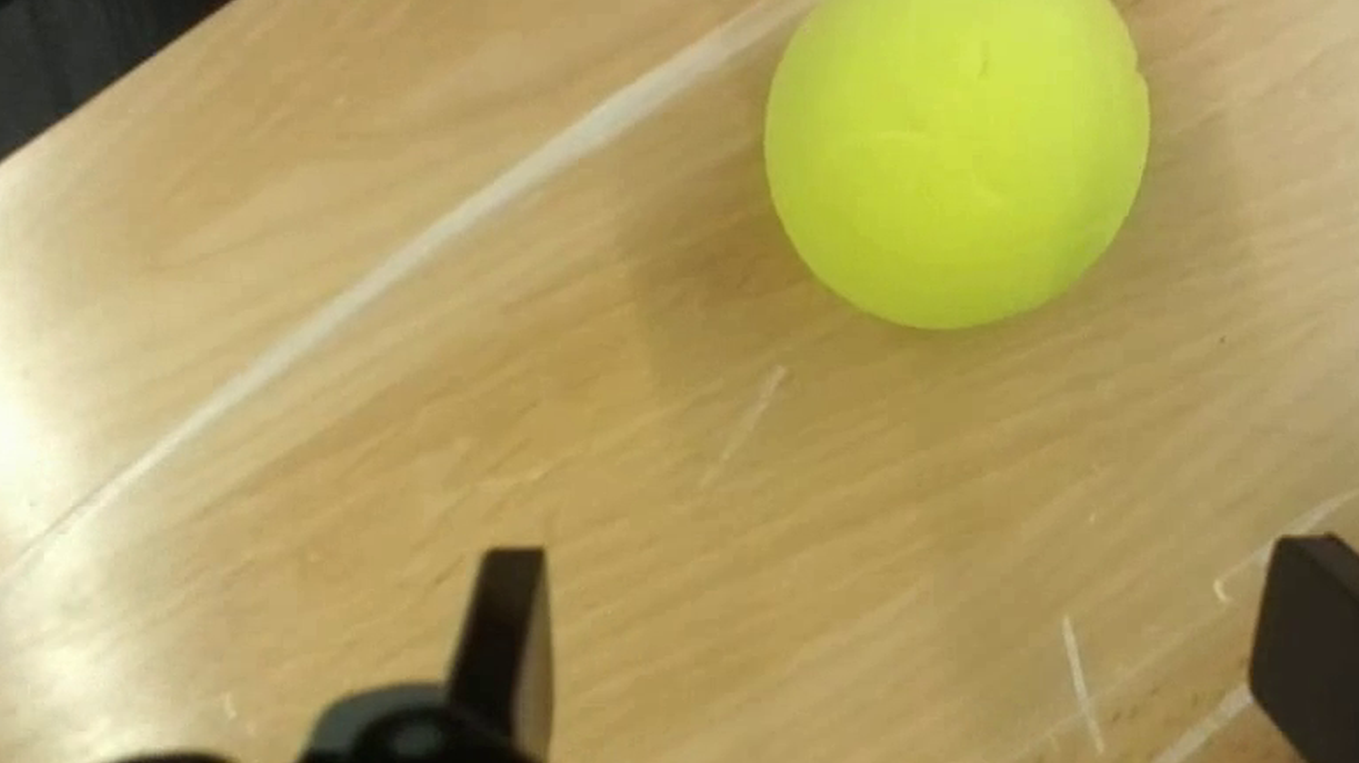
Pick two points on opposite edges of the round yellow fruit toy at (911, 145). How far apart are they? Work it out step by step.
Real span: about 6.0 cm
Endpoints: (769, 193), (1137, 70)
Apparent span = sqrt((1137 - 769)^2 + (193 - 70)^2) = 388 px
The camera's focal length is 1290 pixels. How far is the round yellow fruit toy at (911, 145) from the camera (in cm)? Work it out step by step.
Depth = focal length * real span / apparent span = 1290 * 6.0 / 388 = 19.9 cm
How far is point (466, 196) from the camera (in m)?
0.24
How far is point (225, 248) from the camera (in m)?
0.25
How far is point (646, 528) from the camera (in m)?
0.25
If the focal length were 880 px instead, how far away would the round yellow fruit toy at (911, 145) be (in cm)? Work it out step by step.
Depth = focal length * real span / apparent span = 880 * 6.0 / 388 = 13.6 cm
